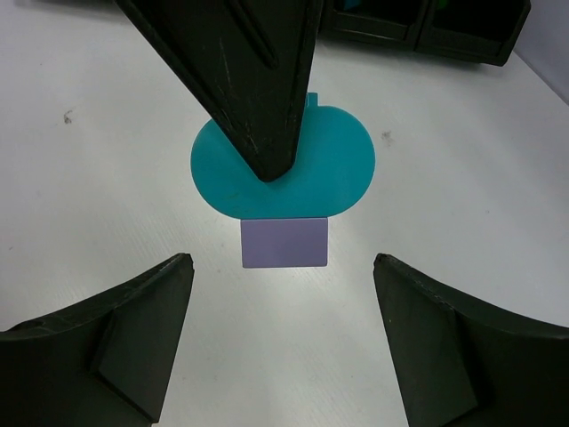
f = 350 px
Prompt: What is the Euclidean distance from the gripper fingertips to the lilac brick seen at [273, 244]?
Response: Close to 1.1 inches.

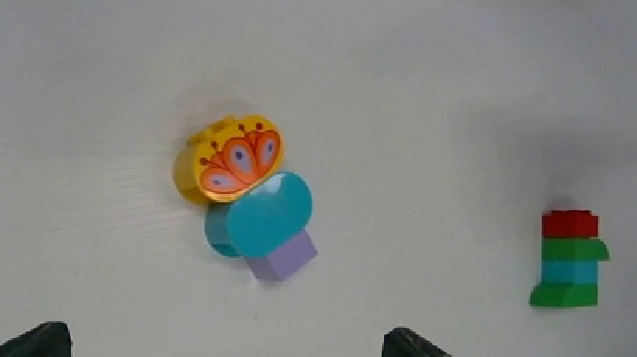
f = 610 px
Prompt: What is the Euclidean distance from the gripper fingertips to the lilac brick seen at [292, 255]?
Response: Close to 8.8 inches.

